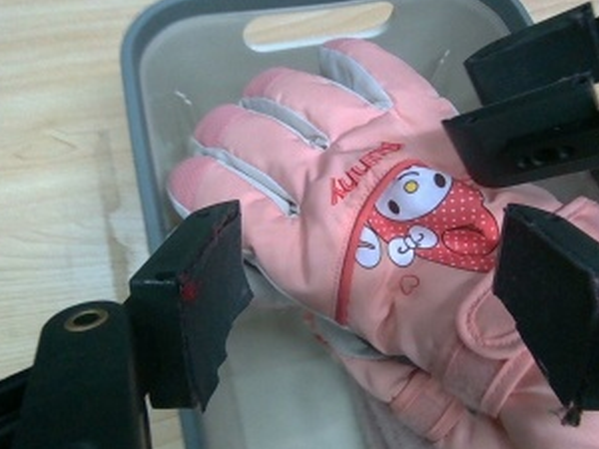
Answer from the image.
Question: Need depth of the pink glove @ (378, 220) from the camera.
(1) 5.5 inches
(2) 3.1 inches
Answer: (1)

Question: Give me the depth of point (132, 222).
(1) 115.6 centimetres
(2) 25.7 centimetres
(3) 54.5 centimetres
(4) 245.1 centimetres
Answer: (2)

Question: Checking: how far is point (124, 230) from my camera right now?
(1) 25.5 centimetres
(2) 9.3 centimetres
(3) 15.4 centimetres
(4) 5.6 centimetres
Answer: (1)

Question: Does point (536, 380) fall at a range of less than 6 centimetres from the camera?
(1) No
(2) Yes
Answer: (1)

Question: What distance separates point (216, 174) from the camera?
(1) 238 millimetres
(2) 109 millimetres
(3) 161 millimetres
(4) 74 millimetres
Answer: (3)

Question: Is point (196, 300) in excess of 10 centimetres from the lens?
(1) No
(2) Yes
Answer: (1)

